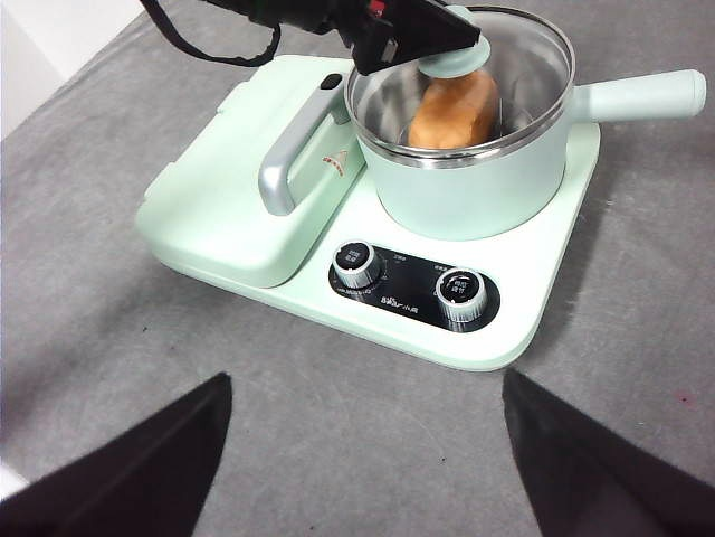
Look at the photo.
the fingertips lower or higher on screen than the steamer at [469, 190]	lower
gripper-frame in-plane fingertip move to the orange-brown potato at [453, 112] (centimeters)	right 6.0, up 4.5
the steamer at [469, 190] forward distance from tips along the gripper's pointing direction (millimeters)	234
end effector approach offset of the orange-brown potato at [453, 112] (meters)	0.265
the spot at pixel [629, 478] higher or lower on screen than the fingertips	lower
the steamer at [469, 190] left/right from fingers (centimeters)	right 7.0
